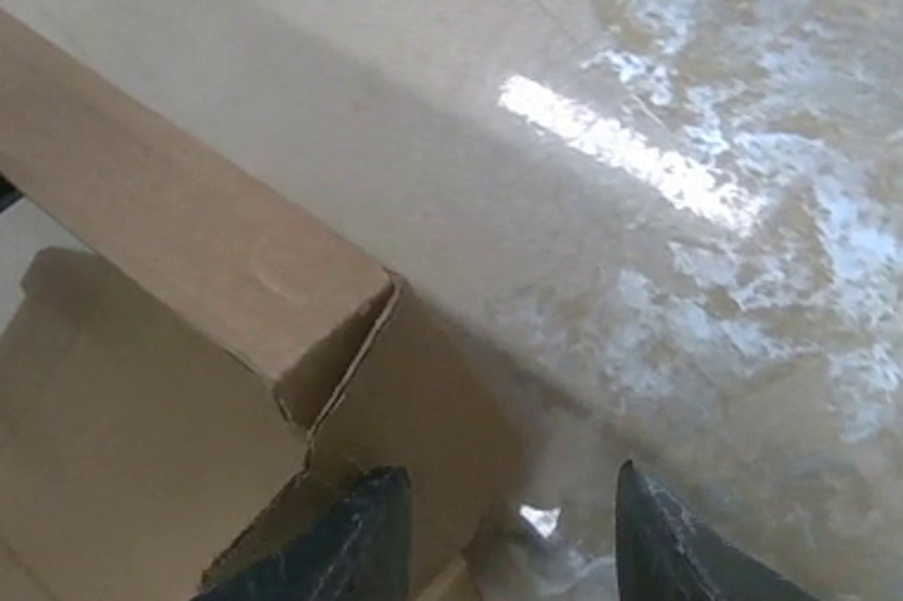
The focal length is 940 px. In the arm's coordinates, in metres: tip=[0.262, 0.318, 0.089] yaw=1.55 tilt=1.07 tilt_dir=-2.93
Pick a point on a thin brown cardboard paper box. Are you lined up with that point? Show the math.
Thin brown cardboard paper box: pixel (188, 383)
Going straight down, the gripper lands at: (635, 491)
Gap right in the picture: about -0.128 m
Gap up in the picture: about 0.031 m
Picture right, in the arm's axes = (cos(yaw), sin(yaw)) = (cos(1.55), sin(1.55)) = (0.021, 1.000)
Picture up, in the arm's axes = (-sin(yaw), cos(yaw)) = (-1.000, 0.021)
Move = gap right * picture right + gap up * picture up = -0.128 * (0.021, 1.000) + 0.031 * (-1.000, 0.021) = (-0.034, -0.127) m
Target = tip + move = (0.262, 0.318) + (-0.034, -0.127) = (0.228, 0.191) m
Distance to move = sqrt((-0.034)^2 + (-0.127)^2) = 0.131 m
Lined up (within 0.02 m)? 0.131 >= 0.02, so no
